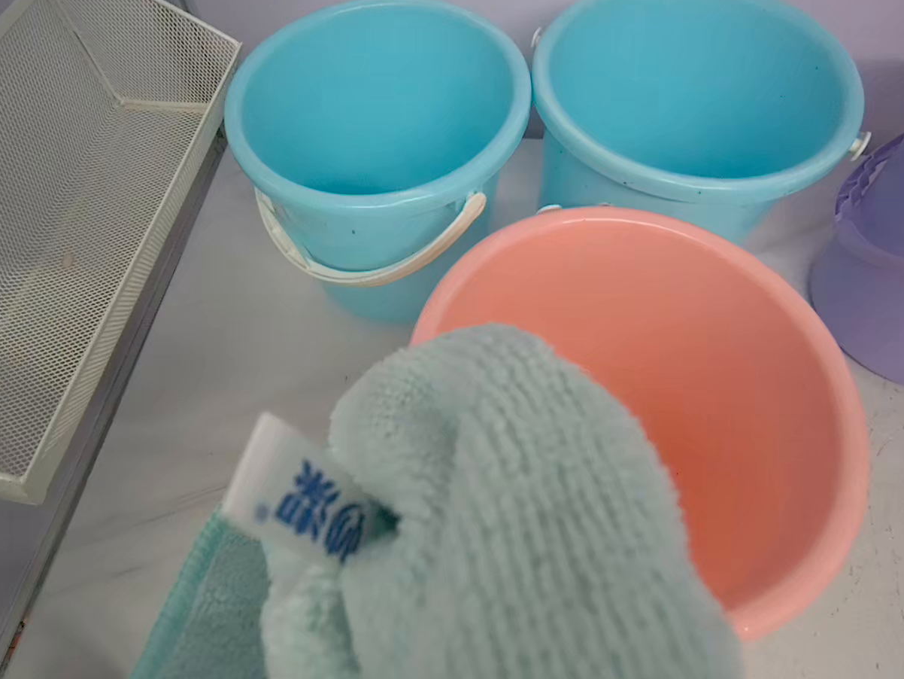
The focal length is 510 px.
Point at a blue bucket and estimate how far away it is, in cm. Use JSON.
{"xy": [700, 94], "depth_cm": 42.7}
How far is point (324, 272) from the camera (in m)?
0.383
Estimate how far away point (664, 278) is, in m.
0.303
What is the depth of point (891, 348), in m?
0.410
